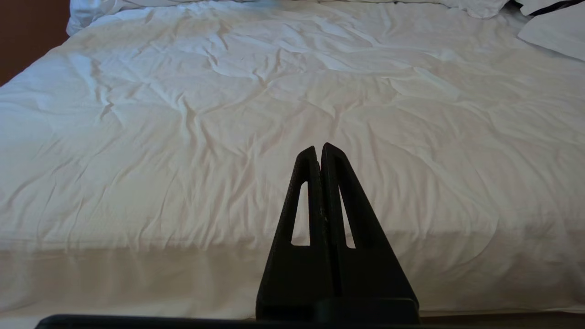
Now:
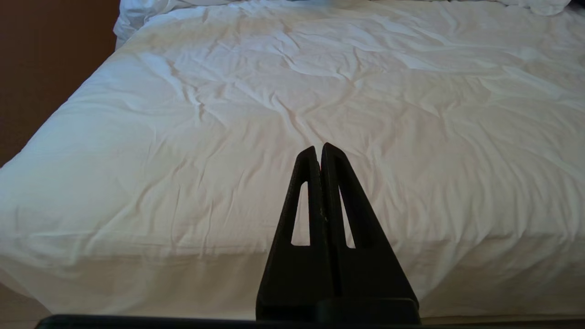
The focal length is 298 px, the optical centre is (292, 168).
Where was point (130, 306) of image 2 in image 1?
[18, 300]
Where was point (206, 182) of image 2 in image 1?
[83, 179]
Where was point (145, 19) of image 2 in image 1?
[93, 19]
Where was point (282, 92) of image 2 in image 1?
[191, 92]
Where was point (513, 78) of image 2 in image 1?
[422, 79]
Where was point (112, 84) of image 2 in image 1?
[31, 84]
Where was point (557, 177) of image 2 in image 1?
[422, 176]
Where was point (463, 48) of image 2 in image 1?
[387, 49]
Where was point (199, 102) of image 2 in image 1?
[109, 102]
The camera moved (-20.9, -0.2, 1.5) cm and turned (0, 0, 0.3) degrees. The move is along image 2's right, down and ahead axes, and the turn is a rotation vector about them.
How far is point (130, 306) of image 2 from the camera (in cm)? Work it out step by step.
In image 1: (18, 300)
Lens distortion: small
Corrected for the turn = (18, 300) rotated by (0, 0, -0.3) degrees = (19, 301)
Shift in x = 19 - 130 = -111 px
Pixels from centre = 19 - 292 = -273 px
Depth = (focal length × move right - pixels from centre × move ahead) / shift = (298 × (-20.9) - (-273) × 1.5) / (-111) = (-6228.2 - (-409.5)) / (-111) = -5818.7 / (-111) = 52.4 cm
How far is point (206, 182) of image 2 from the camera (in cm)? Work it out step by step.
In image 1: (83, 179)
Lens distortion: small
Corrected for the turn = (83, 179) rotated by (0, 0, -0.3) degrees = (83, 180)
Shift in x = 83 - 206 = -123 px
Pixels from centre = 83 - 292 = -209 px
Depth = (focal length × move right - pixels from centre × move ahead) / shift = (298 × (-20.9) - (-209) × 1.5) / (-123) = (-6228.2 - (-313.5)) / (-123) = -5914.7 / (-123) = 48.1 cm
